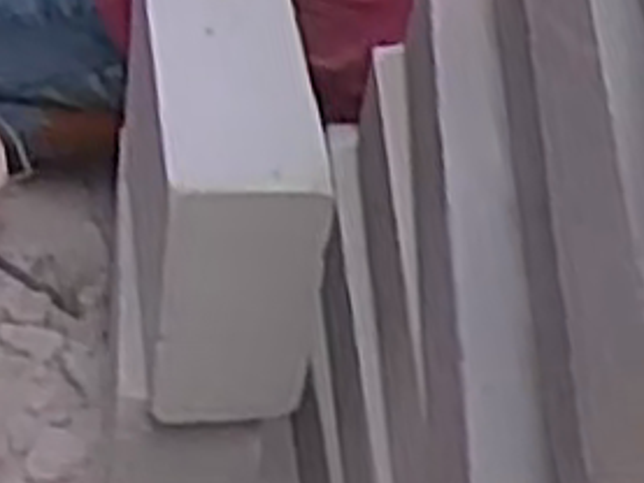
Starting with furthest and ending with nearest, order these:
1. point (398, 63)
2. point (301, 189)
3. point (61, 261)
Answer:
1. point (61, 261)
2. point (398, 63)
3. point (301, 189)

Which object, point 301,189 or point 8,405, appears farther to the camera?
point 8,405

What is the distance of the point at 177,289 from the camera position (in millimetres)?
1032

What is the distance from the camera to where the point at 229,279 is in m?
1.037

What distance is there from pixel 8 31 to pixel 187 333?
485 millimetres

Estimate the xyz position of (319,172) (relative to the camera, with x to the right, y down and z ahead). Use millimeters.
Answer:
(-1, -40, 993)

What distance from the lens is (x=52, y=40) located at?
1438mm

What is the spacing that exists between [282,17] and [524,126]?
0.222 m

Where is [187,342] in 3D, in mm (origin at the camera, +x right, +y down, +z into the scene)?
(-85, 64, 1067)

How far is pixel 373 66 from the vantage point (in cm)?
126.0

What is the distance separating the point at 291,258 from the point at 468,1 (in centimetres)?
30.8

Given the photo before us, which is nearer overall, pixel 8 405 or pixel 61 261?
pixel 8 405

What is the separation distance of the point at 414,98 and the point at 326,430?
26.4cm

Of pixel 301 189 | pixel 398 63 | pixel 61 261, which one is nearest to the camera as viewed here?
pixel 301 189

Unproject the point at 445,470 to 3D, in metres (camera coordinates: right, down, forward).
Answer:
(0.092, 0.173, 1.294)

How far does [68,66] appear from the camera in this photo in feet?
4.731

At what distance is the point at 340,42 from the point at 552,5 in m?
0.413

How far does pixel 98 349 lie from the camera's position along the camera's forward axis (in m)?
1.423

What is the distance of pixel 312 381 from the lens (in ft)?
3.733

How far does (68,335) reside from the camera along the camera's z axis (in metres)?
1.427

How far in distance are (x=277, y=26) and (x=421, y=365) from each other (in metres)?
0.303

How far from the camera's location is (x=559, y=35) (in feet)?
2.953
